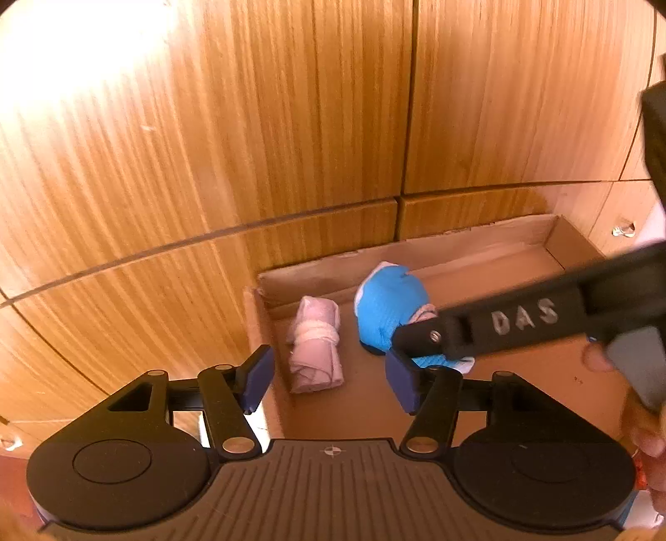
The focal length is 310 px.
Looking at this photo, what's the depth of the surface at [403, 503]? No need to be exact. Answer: About 4 centimetres.
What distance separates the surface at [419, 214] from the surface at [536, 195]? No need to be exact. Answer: I'd say 13 centimetres.
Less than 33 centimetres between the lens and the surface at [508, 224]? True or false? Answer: True.
